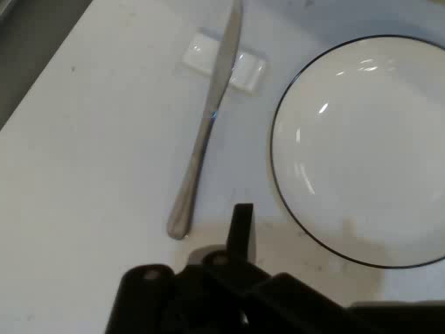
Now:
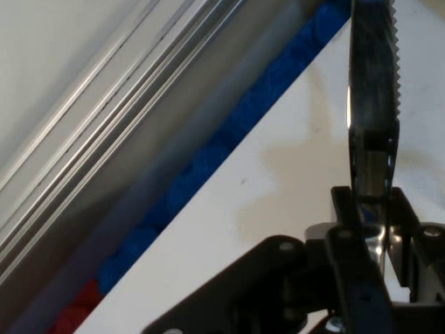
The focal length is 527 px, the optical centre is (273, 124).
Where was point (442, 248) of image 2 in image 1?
on the gripper
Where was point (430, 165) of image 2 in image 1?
[228, 26]
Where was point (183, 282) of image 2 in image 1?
[24, 169]
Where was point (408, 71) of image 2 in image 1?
out of view
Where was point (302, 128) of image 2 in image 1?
[120, 16]
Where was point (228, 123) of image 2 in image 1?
hidden
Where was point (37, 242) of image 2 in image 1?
out of view
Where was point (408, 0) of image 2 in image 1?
out of view
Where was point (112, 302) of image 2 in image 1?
out of view
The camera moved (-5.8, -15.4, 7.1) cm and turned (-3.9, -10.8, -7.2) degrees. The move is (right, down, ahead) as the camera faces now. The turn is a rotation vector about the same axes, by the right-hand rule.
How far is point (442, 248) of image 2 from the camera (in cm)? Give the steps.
Same point in image 1: it moves with the camera, so can't triangulate
Depth by eye ≈ 13.0 cm
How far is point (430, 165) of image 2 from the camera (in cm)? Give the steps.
Same point in image 1: (228, 26)
Lens distortion: small
Corrected for the turn = (228, 26) rotated by (3.9, 10.8, 7.2) degrees = (343, -11)
Parallax in y = -11 - 165 = -176 px
Pixels from centre = -11 - 124 = -135 px
Depth = (focal length × move down - pixels from centre × move ahead) / parallax = (527 × (-15.4) - (-135) × 7.1) / (-176) = (-8115.8 - (-958.5)) / (-176) = -7157.3 / (-176) = 40.7 cm
